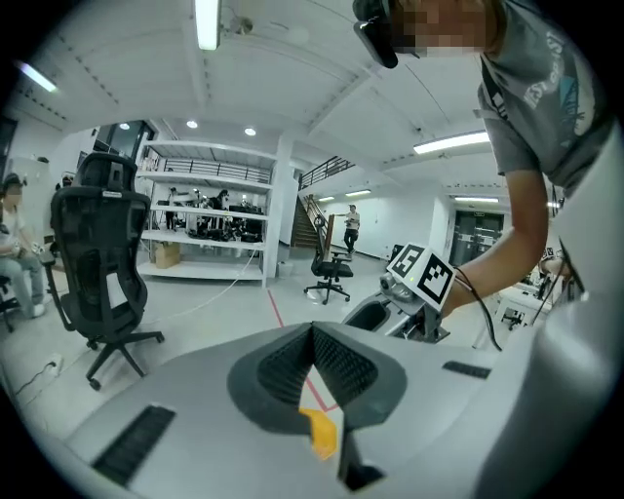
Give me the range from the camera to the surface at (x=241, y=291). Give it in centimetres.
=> 187.4 cm
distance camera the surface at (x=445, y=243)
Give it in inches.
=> 161.9 in
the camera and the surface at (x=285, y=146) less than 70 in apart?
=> nope
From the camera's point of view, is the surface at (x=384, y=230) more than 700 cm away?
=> nope
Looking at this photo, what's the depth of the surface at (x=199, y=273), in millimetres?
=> 1781 mm
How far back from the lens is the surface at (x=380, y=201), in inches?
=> 193.1 in
